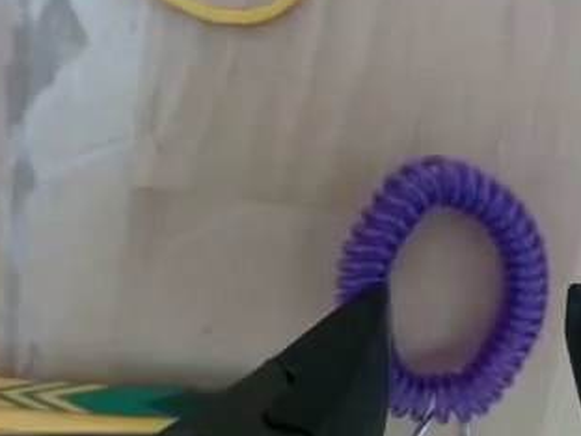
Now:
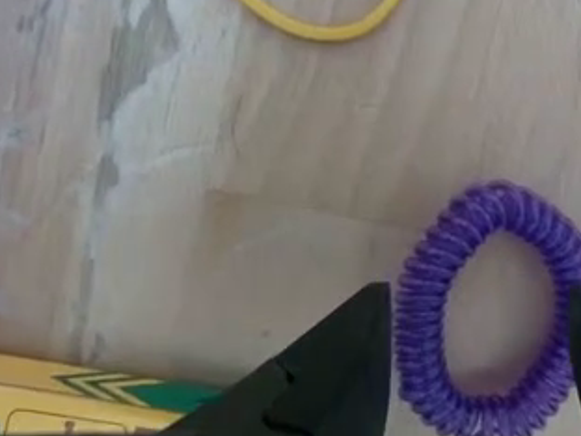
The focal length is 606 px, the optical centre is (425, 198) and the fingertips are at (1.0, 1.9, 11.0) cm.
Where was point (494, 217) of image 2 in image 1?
[429, 193]
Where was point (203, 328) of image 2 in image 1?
[143, 331]
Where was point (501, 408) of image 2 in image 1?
[455, 385]
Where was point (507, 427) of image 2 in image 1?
[462, 403]
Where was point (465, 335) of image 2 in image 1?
[411, 313]
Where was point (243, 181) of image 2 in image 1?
[168, 176]
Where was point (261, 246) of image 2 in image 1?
[194, 242]
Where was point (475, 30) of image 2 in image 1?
[398, 4]
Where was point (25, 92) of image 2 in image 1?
out of view
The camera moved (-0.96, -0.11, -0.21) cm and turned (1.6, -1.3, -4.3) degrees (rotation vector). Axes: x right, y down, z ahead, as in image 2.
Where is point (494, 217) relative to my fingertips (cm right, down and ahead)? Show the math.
Match in image 1: (429, 193)
Lens distortion: small
Without the rotation = (429, 193) rotated by (-1.6, 1.3, 4.3) degrees = (442, 211)
Shift in x = 442 − 494 = -52 px
Pixels from centre = 442 − 425 = 17 px
Depth = (focal length × move right − pixels from centre × move ahead) ÷ shift = (606 × (-0.96) − 17 × (-0.21)) ÷ (-52) = (-581.76 − (-3.57)) ÷ (-52) = -578.19 ÷ (-52) = 11.1 cm
Right of the camera = (x − centre x) × depth ÷ focal length = (494 − 425) × 11.1 ÷ 606 = 1.3 cm
Down from the camera = (y − centre y) × depth ÷ focal length = (217 − 198) × 11.1 ÷ 606 = 0.3 cm
From the fingertips = (right, down, depth) − fingertips = (1.3, 0.3, 11.1) − (1.0, 1.9, 11.0) = (0.3, -1.6, 0.1) cm
Between the fingers? maybe
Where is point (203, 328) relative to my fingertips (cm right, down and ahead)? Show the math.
Match in image 1: (143, 331)
Lens distortion: small
Without the rotation = (143, 331) rotated by (-1.6, 1.3, 4.3) degrees = (148, 326)
Shift in x = 148 − 203 = -55 px
Pixels from centre = 148 − 425 = -277 px
Depth = (focal length × move right − pixels from centre × move ahead) ÷ shift = (606 × (-0.96) − (-277) × (-0.21)) ÷ (-55) = (-581.76 − 58.17) ÷ (-55) = -639.93 ÷ (-55) = 11.6 cm
Right of the camera = (x − centre x) × depth ÷ focal length = (203 − 425) × 11.6 ÷ 606 = -4.2 cm
Down from the camera = (y − centre y) × depth ÷ focal length = (328 − 198) × 11.6 ÷ 606 = 2.5 cm
From the fingertips = (right, down, depth) − fingertips = (-4.2, 2.5, 11.6) − (1.0, 1.9, 11.0) = (-5.2, 0.6, 0.6) cm
Between the fingers? no
